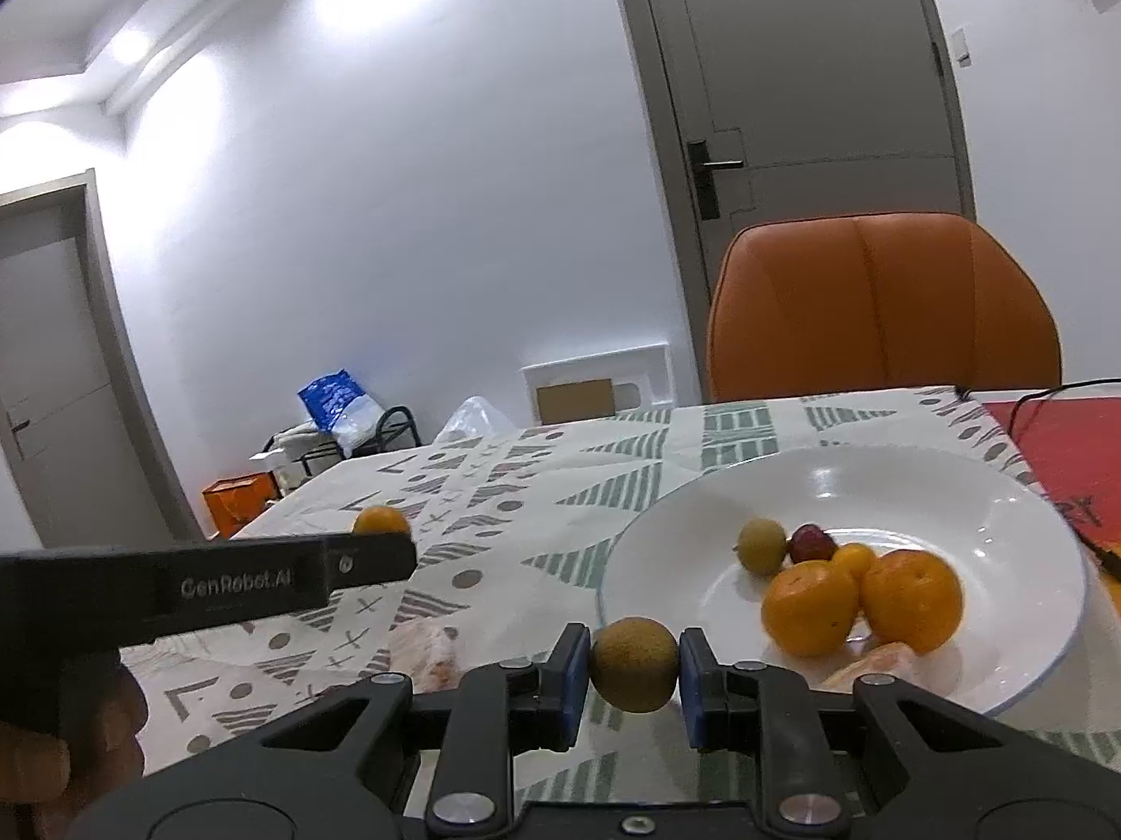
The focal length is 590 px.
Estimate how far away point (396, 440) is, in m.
1.918
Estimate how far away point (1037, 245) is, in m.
1.037
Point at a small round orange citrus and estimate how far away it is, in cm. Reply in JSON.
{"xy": [812, 601], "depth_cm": 21.3}
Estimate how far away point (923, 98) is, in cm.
121.6
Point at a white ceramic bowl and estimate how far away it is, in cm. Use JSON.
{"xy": [1018, 562], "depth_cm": 21.5}
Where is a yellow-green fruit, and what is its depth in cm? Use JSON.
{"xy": [764, 541], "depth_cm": 27.4}
